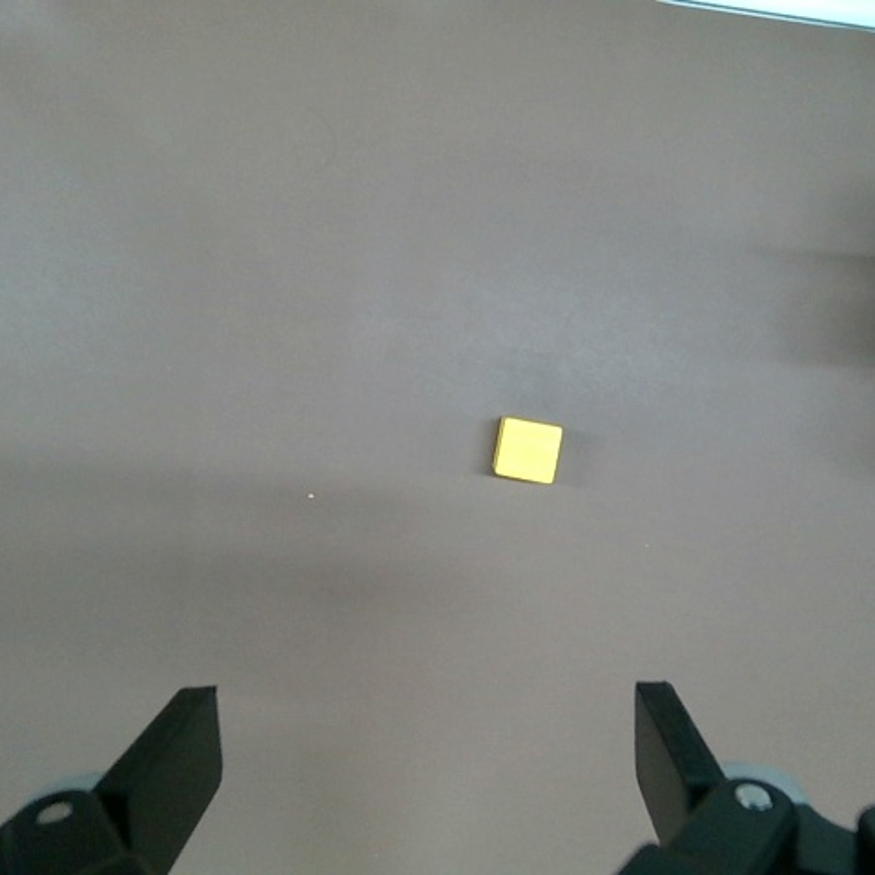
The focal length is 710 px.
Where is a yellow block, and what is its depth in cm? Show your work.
Location: (525, 454)
Edges: (497, 445), (557, 456)
Span in pixels = √((557 - 497)² + (456 - 445)²) = 61 px
Actual span ≈ 5.1 cm
Distance = focal length · actual span / span in pixels = 710 · 5.1 / 61 = 59.4 cm
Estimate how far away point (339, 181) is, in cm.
62.7
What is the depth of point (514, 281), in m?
0.635
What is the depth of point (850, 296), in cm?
64.1
